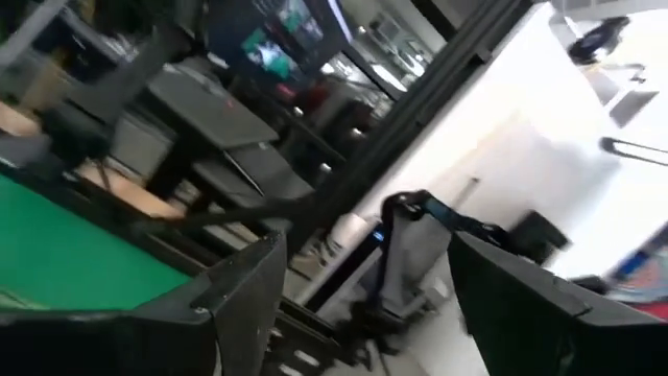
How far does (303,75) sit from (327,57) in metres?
0.116

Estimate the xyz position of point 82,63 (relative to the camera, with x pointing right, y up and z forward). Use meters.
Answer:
(-0.600, 0.302, 0.789)

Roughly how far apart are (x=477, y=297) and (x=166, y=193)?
34.48 inches

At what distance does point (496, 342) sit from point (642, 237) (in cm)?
334.7

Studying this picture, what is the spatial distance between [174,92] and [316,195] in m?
0.519

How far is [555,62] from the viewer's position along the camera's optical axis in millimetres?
2671

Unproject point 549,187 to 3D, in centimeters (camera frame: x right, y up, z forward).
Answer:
(178.2, 3.0, 281.7)

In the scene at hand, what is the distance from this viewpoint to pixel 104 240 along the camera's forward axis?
513mm

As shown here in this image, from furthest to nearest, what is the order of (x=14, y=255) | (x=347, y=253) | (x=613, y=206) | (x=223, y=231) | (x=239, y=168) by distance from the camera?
(x=613, y=206), (x=347, y=253), (x=239, y=168), (x=223, y=231), (x=14, y=255)

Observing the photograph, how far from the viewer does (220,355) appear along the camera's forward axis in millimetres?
58

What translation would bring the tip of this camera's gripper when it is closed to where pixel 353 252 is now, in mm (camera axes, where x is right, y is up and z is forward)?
(75, -307, 1697)

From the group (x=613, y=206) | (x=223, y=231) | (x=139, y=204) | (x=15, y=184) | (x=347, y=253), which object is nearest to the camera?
(x=15, y=184)

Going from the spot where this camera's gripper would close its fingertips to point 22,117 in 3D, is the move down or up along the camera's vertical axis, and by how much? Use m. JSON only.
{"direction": "up", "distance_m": 0.146}

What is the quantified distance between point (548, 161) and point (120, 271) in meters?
3.117

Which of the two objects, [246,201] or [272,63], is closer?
[246,201]

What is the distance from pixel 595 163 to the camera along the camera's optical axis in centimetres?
270.3

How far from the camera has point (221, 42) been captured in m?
0.850

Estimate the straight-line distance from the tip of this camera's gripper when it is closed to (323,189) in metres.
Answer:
0.474

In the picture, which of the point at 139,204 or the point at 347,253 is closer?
the point at 139,204

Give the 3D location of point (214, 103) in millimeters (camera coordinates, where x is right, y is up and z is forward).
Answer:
(-374, 265, 1026)

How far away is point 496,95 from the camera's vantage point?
280.6 cm

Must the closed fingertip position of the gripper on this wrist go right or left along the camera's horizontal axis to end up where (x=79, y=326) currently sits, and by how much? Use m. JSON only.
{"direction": "left", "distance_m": 0.037}

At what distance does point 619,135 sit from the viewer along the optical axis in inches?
103.39

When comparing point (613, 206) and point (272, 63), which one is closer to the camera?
point (272, 63)

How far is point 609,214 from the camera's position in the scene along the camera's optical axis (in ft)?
8.737

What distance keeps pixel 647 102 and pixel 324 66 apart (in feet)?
8.803

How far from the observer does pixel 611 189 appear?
2.683m
